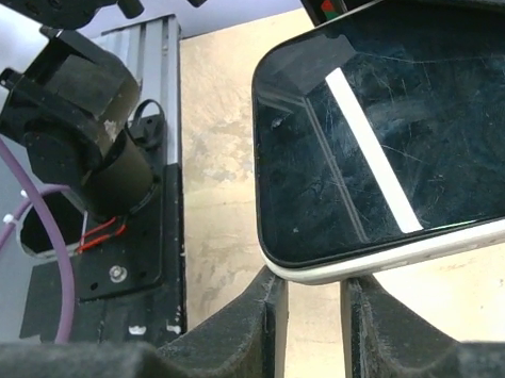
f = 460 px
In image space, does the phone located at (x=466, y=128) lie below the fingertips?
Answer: no
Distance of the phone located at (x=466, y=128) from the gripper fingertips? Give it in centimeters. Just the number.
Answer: 6.6
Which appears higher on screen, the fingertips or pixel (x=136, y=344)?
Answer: the fingertips
